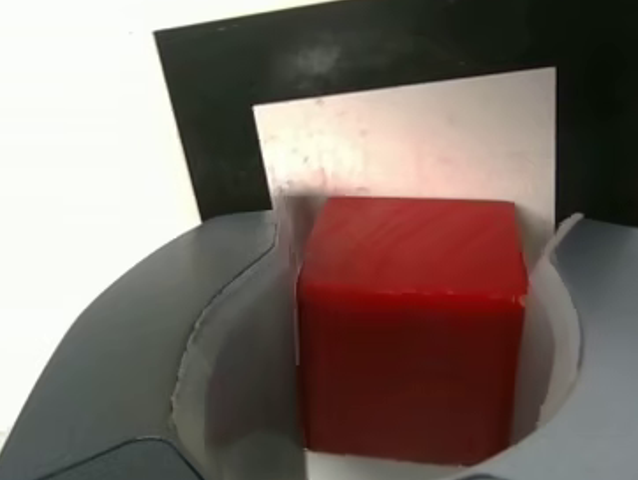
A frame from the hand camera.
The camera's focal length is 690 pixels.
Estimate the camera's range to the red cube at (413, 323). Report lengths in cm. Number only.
12.1

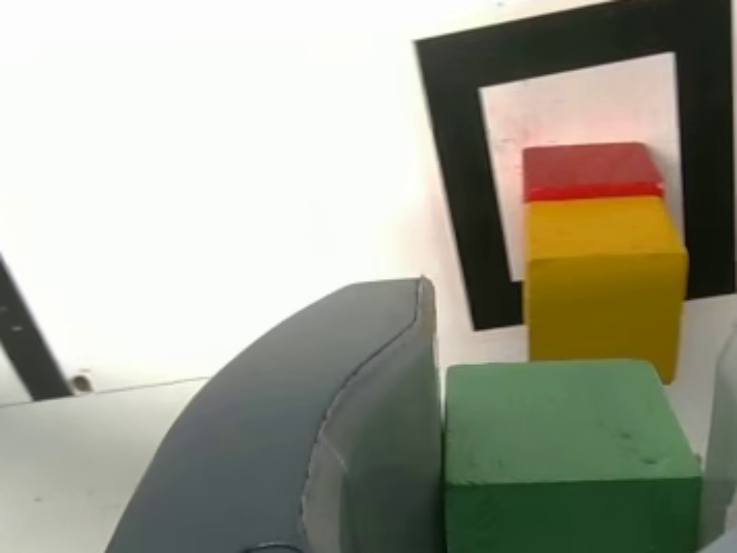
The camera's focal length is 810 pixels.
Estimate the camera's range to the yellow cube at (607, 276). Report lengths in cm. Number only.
20.3

